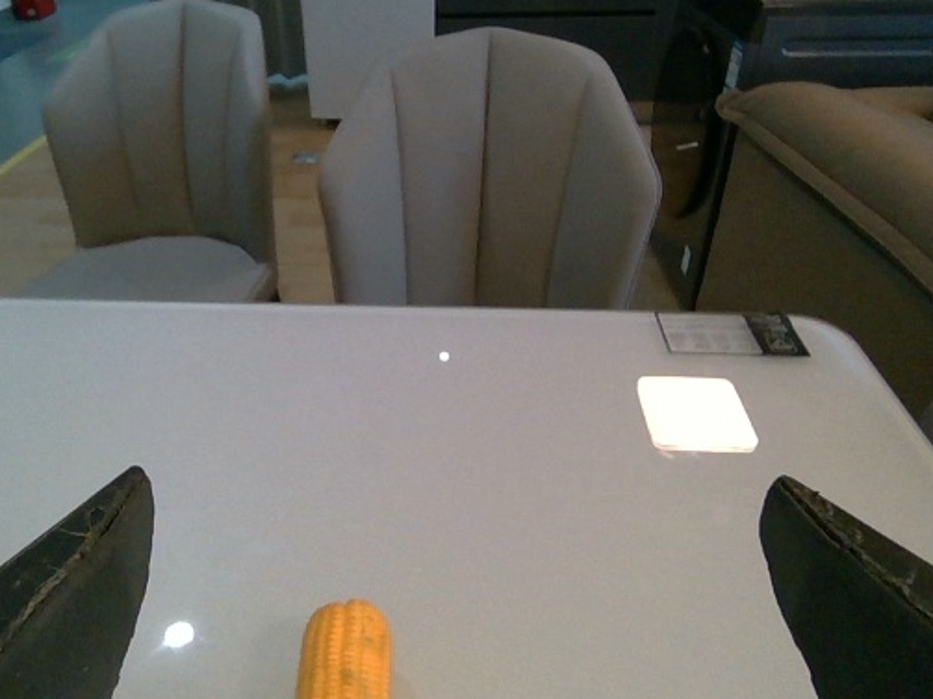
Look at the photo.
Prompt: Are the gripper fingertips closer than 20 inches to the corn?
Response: Yes

